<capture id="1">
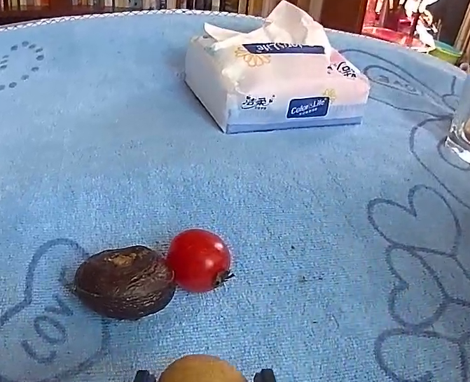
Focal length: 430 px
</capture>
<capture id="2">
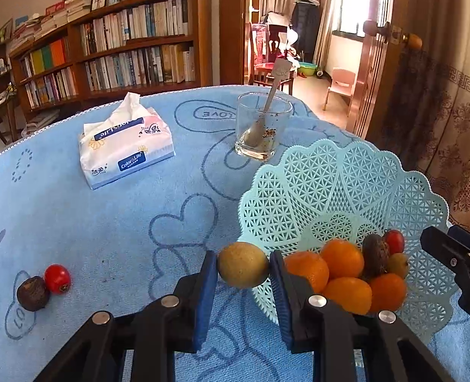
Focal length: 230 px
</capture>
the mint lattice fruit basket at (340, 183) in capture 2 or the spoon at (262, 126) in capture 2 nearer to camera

The mint lattice fruit basket.

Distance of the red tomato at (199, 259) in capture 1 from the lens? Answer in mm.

185 mm.

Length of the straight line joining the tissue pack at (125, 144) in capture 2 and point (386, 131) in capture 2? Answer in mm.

1013 mm.

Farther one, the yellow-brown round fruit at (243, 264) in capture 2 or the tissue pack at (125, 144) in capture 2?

The tissue pack.

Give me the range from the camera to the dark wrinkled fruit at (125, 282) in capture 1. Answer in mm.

165 mm.

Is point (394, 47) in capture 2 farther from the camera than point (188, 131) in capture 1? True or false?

True.

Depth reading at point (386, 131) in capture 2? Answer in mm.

847 mm.

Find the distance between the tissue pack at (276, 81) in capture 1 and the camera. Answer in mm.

297 mm.

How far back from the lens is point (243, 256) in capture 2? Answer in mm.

111 mm.

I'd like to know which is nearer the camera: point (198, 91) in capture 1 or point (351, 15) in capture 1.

Point (198, 91) in capture 1.

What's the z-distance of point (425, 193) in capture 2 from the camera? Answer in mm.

185 mm.

